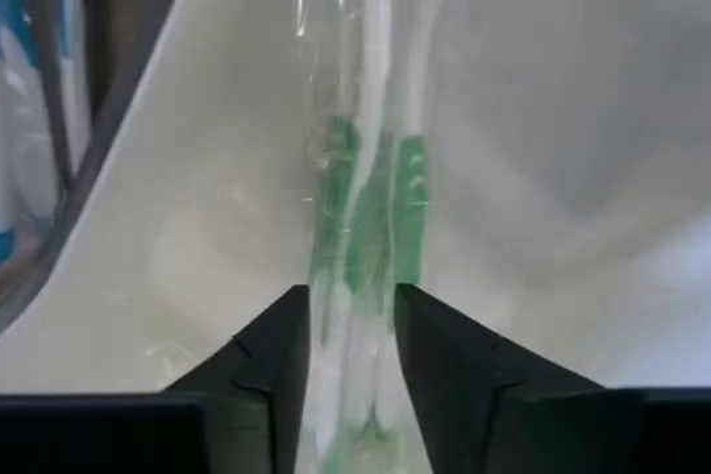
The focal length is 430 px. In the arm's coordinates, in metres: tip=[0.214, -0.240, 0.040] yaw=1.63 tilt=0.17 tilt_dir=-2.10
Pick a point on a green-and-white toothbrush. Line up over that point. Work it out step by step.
Green-and-white toothbrush: at (360, 250)
Going straight down, the gripper lands at: (367, 258)
Gap right in the image ≈ -0.003 m
Gap up in the image ≈ 0.003 m
Image right, in the arm's axes = (cos(yaw), sin(yaw)) = (cos(1.63), sin(1.63)) = (-0.059, 0.998)
Image up, in the arm's axes = (-sin(yaw), cos(yaw)) = (-0.998, -0.059)
Move = gap right · image right + gap up · image up = -0.003 · (-0.059, 0.998) + 0.003 · (-0.998, -0.059) = (-0.003, -0.003) m
Goal = tip + move = (0.214, -0.240) + (-0.003, -0.003) = (0.211, -0.243) m
Distance to move = √((-0.003)² + (-0.003)²) = 0.004 m
Lined up to begin with (within 0.02 m)? 0.004 < 0.02, so yes
